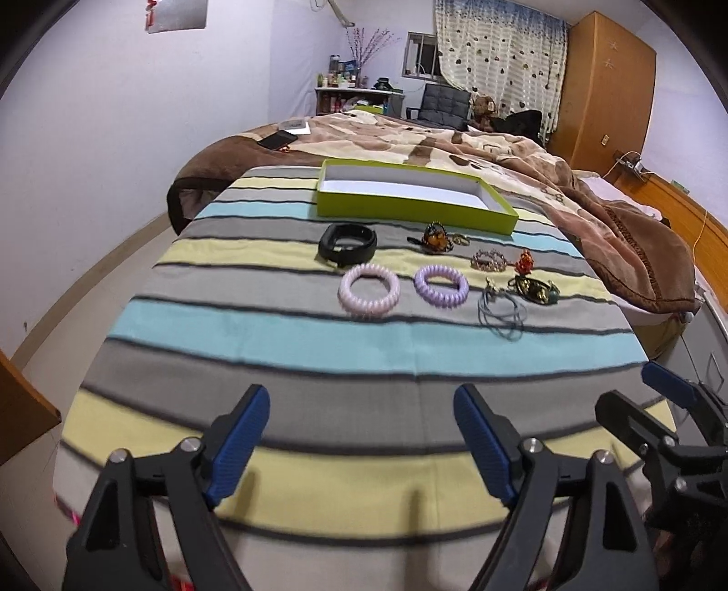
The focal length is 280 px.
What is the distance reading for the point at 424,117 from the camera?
2.045 m

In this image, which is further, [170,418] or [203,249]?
[203,249]

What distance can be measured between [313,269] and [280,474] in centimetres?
17.6

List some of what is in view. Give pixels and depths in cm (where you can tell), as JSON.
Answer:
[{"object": "amber charm", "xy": [434, 237], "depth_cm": 28.0}, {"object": "brown blanket", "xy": [568, 191], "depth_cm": 88.3}, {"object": "pink coil bracelet", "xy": [368, 295]}, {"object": "striped tablecloth", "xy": [273, 336], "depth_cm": 19.3}, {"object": "purple coil bracelet", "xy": [441, 286]}, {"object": "phone", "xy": [277, 138], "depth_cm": 78.4}]

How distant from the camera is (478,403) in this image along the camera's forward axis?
0.099 meters

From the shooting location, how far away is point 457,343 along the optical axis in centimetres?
20.2

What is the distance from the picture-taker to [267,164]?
652 millimetres

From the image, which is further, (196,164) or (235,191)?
(196,164)

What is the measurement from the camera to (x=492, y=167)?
0.898 meters

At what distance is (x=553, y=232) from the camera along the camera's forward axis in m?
0.386

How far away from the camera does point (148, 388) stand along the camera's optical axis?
14.6 cm

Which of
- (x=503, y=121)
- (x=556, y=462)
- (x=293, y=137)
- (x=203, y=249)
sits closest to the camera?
(x=556, y=462)

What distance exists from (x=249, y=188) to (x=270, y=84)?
6.231ft

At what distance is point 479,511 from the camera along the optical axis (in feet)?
0.379

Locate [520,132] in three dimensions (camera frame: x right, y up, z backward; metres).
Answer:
(1.330, 1.496, -1.682)

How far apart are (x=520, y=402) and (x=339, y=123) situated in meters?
1.255

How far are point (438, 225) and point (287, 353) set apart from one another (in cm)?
22.1

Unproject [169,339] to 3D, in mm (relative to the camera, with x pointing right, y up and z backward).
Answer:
(-146, -21, -177)
